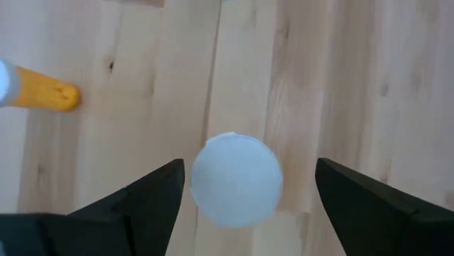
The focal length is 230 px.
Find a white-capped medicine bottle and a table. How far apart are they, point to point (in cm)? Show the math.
White-capped medicine bottle: pixel (236, 180), depth: about 11.0 cm
Table: pixel (340, 84), depth: about 18.1 cm
Gap in the image plane: about 10.3 cm
Depth gap = 18.1 - 11.0 = 7.1 cm
Total distance = sqrt(gap in the image plane^2 + depth gap^2) = sqrt(10.3^2 + 7.1^2) = 12.5 cm
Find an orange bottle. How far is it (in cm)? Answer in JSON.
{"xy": [39, 94], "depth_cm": 13.3}
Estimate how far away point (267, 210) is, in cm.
11.1
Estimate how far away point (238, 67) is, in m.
0.18
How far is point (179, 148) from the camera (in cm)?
17.5
